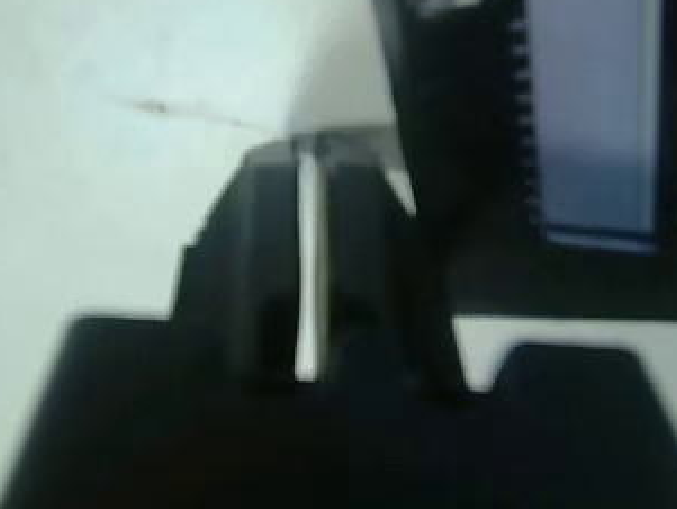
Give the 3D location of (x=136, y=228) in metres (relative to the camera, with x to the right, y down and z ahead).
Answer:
(-0.044, -0.006, 0.141)

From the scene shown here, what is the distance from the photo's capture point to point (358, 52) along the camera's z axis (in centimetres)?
10.5

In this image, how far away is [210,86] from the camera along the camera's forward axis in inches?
4.50

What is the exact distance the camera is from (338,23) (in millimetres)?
102

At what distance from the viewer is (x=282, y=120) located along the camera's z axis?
0.116 m

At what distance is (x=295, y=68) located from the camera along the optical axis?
0.109 m

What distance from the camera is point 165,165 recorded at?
0.128m

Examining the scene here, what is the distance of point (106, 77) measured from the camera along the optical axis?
0.117 meters

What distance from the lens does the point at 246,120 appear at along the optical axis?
11.8 cm

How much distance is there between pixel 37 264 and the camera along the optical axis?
0.517ft
